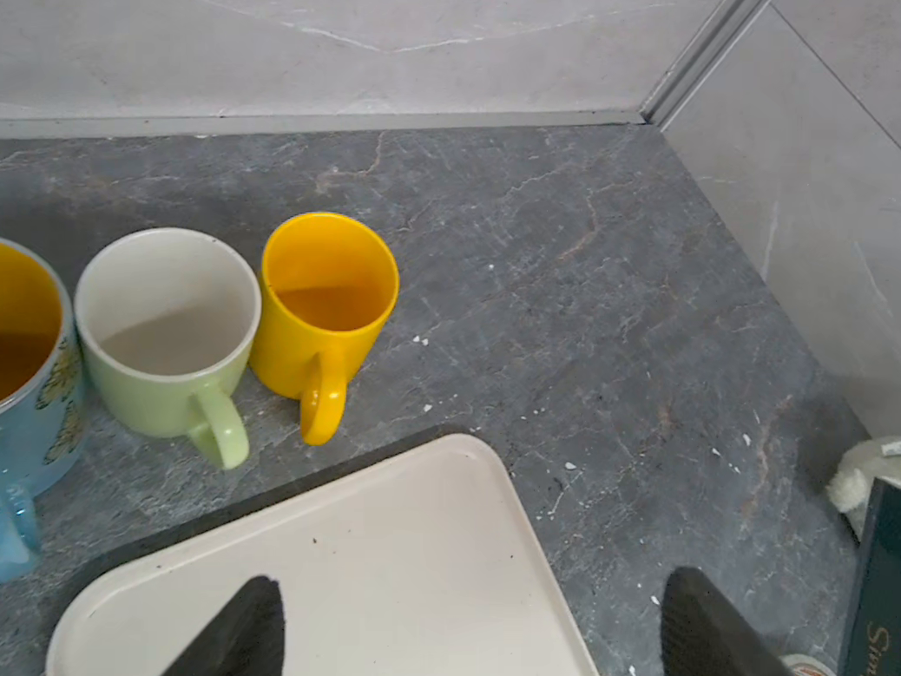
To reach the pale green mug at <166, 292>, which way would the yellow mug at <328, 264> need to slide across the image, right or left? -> left
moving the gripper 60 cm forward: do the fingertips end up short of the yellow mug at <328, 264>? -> No
